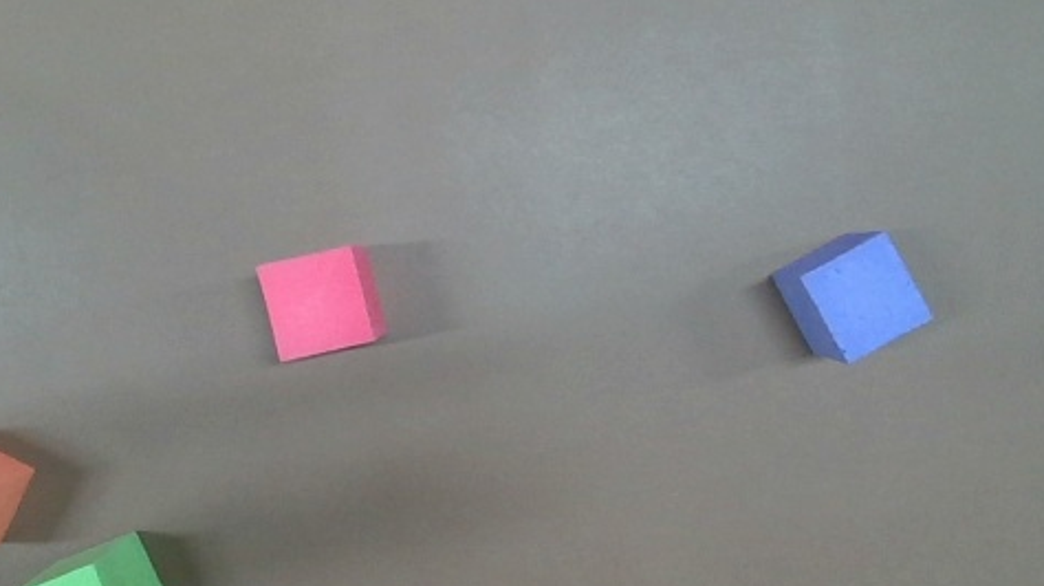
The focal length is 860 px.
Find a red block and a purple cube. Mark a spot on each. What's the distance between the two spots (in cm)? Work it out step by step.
Red block: at (322, 298), depth: about 50.8 cm
Purple cube: at (851, 294), depth: about 51.0 cm
Offset in the image plane: about 31.6 cm
Depth offset = 51.0 - 50.8 = 0.2 cm
Straight-line distance = sqrt(offset in the image plane^2 + depth offset^2) = sqrt(31.6^2 + 0.2^2) = 31.6 cm
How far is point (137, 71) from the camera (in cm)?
55.6
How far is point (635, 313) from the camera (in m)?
0.57
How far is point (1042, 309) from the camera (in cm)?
56.9
